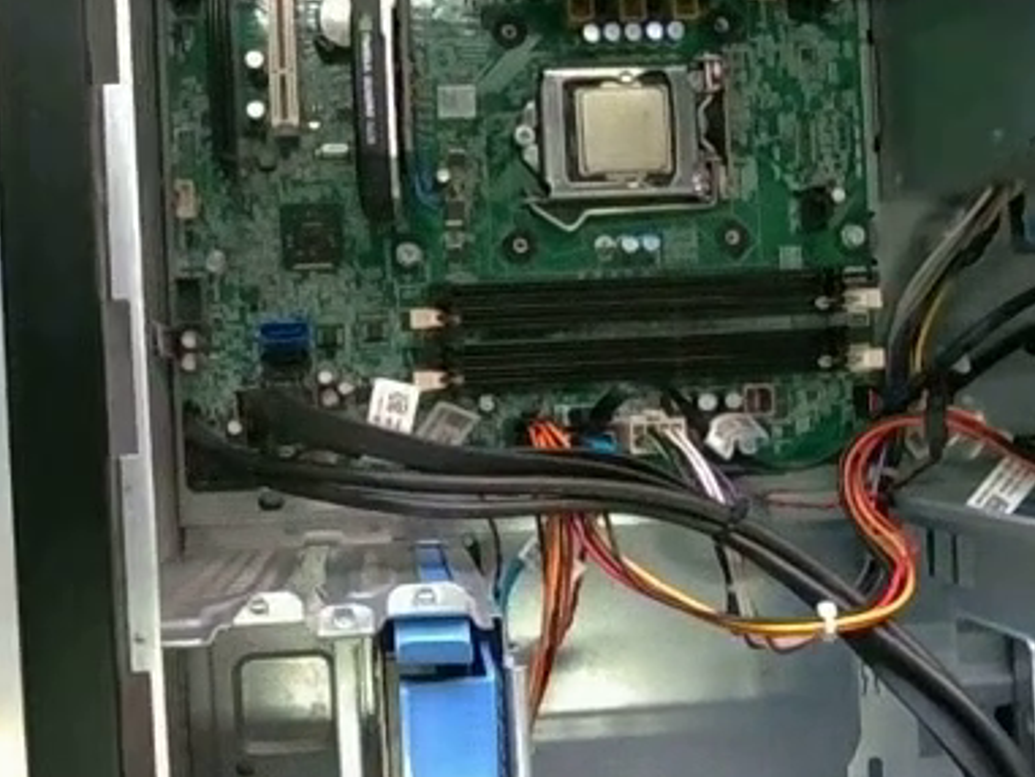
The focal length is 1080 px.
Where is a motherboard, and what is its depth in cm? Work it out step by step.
Position in the image: (514, 96)
Endpoints: (164, 124), (865, 124)
Apparent size = 865 - 164 = 701 px
Real size ≈ 24.8 cm
Distance from the camera = focal length * real size / apparent size = 1080 * 24.8 / 701 = 38.2 cm
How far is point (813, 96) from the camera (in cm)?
38.2
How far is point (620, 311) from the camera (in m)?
0.374
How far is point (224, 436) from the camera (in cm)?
36.6
